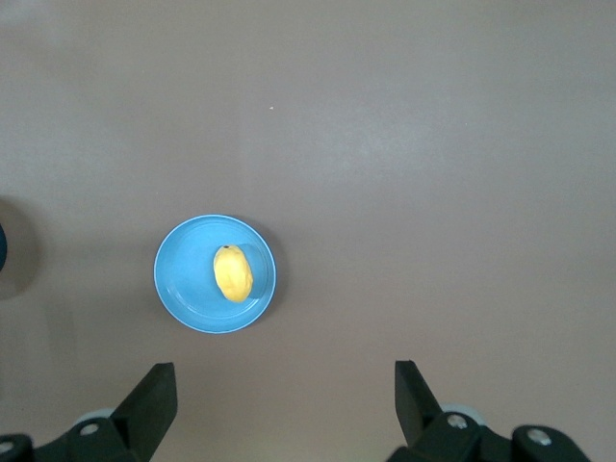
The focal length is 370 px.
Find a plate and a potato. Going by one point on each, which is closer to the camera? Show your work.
Plate: pixel (187, 280), depth: about 61.7 cm
Potato: pixel (233, 274), depth: about 55.7 cm
Depths: 55.7 < 61.7
Answer: potato
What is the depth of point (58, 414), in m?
0.653
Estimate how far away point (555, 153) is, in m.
0.598
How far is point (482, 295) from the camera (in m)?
0.628
